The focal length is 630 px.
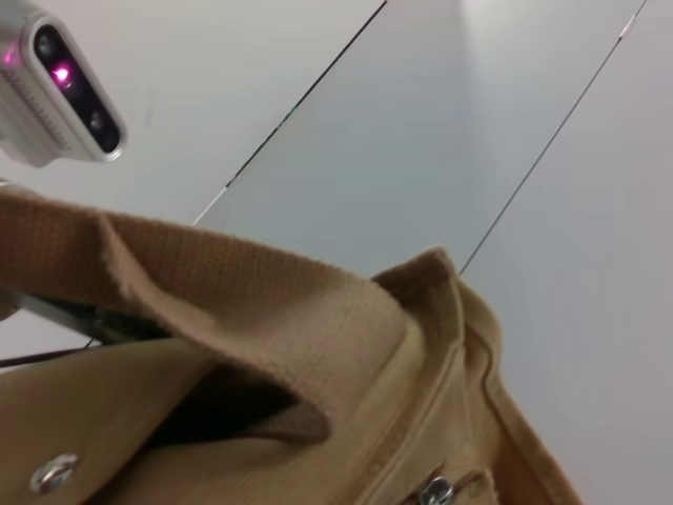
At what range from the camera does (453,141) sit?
855 millimetres

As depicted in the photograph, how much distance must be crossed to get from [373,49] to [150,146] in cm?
40.0

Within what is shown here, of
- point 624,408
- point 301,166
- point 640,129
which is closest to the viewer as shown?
point 624,408

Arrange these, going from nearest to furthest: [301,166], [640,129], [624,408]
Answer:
[624,408] → [640,129] → [301,166]

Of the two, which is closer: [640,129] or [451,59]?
[640,129]

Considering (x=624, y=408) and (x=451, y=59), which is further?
(x=451, y=59)

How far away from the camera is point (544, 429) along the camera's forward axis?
0.620m

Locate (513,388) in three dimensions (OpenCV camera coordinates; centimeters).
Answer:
(17.3, 13.7, 65.0)

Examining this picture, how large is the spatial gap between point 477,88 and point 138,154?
469 mm

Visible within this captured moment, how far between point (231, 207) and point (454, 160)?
0.320m

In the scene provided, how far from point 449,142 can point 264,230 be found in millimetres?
277

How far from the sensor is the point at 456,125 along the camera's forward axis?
870 mm

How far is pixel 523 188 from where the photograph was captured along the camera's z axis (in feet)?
2.564

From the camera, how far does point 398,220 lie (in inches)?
31.84

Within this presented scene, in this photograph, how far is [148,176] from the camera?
83.2 centimetres

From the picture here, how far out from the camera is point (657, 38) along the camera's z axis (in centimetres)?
85.5

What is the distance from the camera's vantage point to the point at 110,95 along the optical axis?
0.763 meters

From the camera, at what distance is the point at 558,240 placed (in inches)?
28.66

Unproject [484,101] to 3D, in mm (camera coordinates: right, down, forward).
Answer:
(194, -210, 881)

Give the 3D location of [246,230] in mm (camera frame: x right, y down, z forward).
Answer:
(-134, -32, 879)

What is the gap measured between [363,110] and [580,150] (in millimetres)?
317

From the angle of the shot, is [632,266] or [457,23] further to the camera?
[457,23]

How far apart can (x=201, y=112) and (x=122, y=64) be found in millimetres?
128
